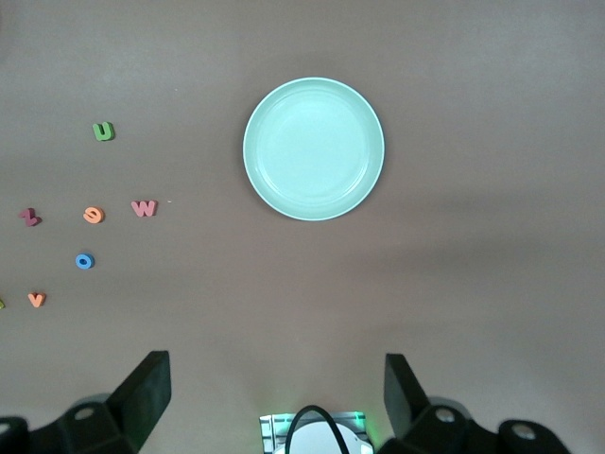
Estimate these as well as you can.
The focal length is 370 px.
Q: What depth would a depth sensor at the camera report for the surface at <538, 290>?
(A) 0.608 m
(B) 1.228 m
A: (A) 0.608 m
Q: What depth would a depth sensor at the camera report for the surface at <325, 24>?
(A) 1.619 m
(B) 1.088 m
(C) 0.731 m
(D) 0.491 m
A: (D) 0.491 m
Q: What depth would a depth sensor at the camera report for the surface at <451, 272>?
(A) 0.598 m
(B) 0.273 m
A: (A) 0.598 m
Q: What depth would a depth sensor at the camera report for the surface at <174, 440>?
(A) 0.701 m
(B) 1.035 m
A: (A) 0.701 m
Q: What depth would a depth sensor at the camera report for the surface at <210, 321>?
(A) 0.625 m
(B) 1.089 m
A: (A) 0.625 m
